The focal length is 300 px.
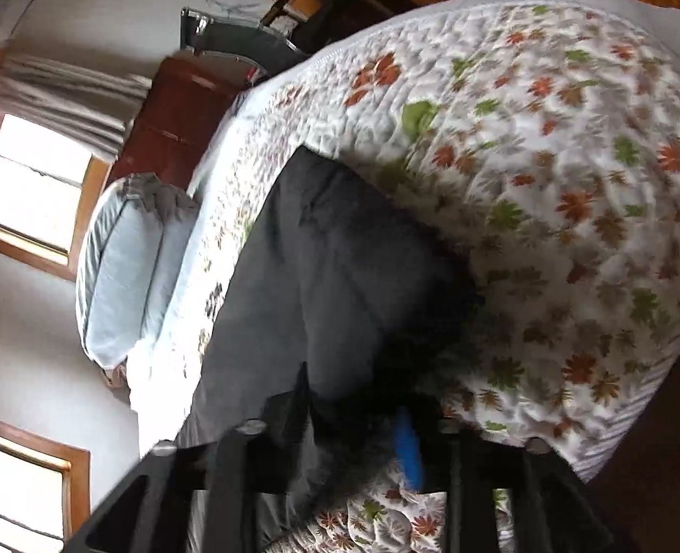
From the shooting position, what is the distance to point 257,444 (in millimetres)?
71

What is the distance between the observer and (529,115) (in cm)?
12.6

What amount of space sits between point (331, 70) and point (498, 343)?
1.300ft

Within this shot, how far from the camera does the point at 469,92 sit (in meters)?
0.16

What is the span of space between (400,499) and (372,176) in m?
0.23

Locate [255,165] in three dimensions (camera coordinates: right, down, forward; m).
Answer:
(-0.141, -0.186, 0.465)

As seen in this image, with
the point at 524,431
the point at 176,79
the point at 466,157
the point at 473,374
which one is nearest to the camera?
the point at 524,431

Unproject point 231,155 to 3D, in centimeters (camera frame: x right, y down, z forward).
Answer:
(-31.0, -34.8, 77.5)

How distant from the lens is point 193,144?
1.64 metres

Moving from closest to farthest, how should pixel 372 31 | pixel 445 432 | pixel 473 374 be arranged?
1. pixel 445 432
2. pixel 473 374
3. pixel 372 31

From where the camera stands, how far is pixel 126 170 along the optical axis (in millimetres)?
1540

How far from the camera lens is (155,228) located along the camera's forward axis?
920 mm

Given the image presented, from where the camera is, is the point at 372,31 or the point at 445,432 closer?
the point at 445,432

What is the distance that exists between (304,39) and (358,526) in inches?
53.74

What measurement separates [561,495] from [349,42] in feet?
1.61

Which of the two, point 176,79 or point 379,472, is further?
point 176,79

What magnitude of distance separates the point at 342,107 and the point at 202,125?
70.03 inches

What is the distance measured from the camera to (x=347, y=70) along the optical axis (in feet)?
0.99

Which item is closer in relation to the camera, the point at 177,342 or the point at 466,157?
the point at 466,157

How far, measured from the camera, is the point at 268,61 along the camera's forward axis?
1170 millimetres

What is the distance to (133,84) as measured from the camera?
1.28 metres

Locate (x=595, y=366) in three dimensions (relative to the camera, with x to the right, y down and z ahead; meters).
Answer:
(0.107, 0.036, 0.088)

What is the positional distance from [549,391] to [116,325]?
1287mm
